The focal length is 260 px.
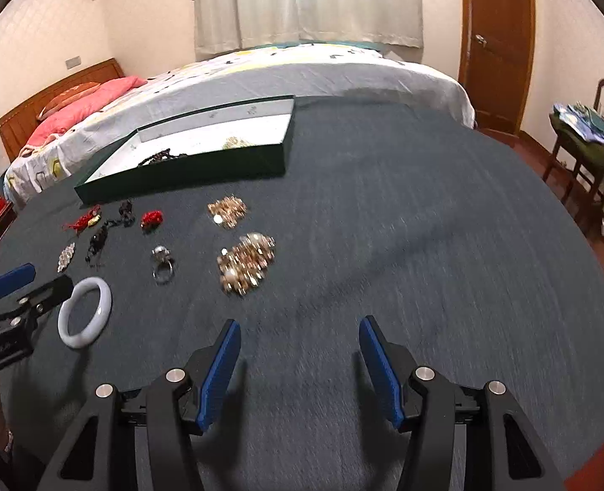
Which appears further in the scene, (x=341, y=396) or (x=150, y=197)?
(x=150, y=197)

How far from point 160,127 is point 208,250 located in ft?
1.242

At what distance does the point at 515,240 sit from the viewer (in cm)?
17.9

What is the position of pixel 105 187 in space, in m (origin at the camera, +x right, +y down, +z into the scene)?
(-0.267, -0.083, 0.274)

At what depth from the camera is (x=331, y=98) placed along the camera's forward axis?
0.505 meters

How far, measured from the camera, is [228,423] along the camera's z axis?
0.109 m

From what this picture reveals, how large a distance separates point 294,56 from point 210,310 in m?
0.868

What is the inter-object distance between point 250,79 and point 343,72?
216mm

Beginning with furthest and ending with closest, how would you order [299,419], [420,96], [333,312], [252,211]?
[420,96]
[252,211]
[333,312]
[299,419]

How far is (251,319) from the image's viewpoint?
0.154 m

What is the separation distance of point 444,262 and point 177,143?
1.387 ft

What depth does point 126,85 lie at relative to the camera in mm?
1143

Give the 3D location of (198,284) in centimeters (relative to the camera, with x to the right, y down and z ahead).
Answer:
(-7.5, 2.7, 17.6)

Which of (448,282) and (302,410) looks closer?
(302,410)

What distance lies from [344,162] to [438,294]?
0.182 metres

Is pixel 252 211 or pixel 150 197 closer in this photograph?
pixel 252 211

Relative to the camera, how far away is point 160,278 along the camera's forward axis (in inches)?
7.19

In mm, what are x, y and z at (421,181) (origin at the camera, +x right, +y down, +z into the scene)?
(124, -67, 245)

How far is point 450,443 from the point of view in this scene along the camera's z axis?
4.3 centimetres

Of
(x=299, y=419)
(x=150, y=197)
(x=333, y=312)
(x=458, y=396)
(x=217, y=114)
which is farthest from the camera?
(x=217, y=114)

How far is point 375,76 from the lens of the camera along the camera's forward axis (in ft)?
1.601

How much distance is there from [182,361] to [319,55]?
0.924 m

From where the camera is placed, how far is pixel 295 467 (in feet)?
0.302
